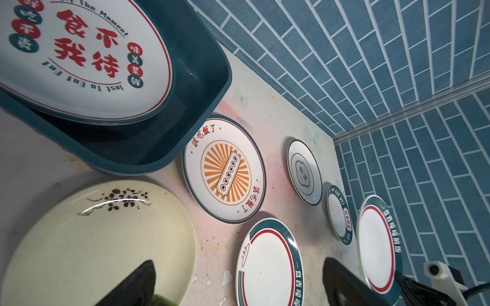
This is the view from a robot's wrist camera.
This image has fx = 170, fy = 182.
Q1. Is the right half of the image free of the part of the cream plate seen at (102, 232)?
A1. yes

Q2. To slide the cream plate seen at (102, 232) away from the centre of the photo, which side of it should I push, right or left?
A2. right

